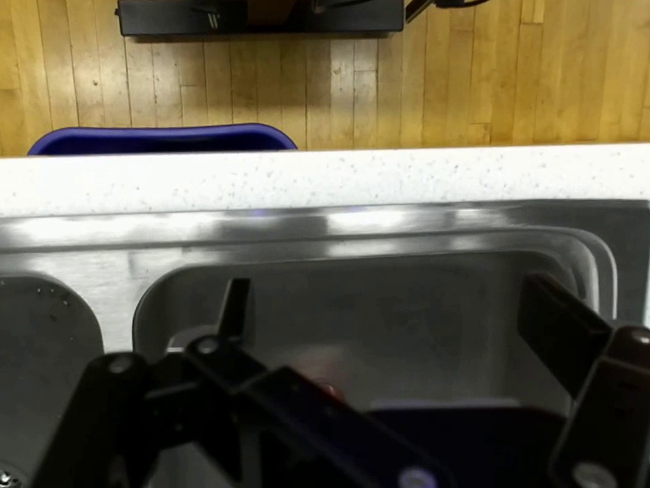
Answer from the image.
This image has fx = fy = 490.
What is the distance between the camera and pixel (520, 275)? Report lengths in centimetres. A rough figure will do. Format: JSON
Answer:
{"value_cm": 48}
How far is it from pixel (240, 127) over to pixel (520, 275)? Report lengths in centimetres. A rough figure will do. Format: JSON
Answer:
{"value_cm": 40}
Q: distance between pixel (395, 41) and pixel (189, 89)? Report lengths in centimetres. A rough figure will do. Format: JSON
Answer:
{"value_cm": 50}
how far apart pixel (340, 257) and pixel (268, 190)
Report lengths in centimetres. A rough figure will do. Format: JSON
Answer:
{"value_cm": 7}
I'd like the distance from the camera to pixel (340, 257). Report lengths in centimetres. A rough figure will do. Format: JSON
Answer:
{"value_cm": 37}
